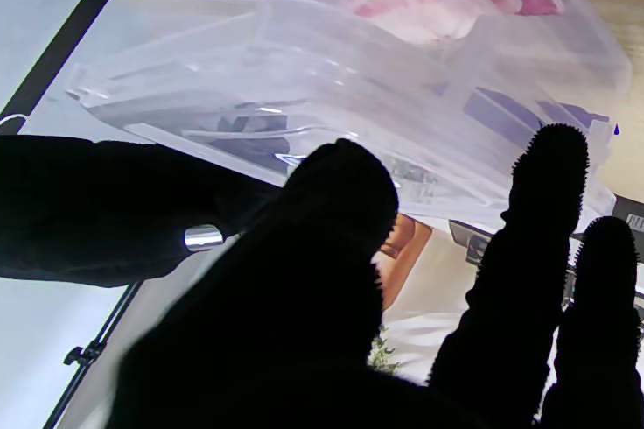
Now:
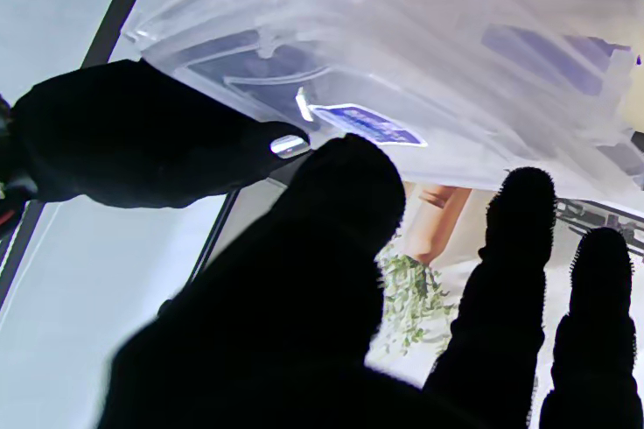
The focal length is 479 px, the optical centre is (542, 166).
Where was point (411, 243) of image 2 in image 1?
hidden
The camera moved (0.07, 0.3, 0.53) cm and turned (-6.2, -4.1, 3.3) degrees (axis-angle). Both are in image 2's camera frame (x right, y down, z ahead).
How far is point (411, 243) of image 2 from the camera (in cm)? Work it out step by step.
Same point in image 1: hidden, so can't triangulate
Estimated depth ≈ 74.0 cm
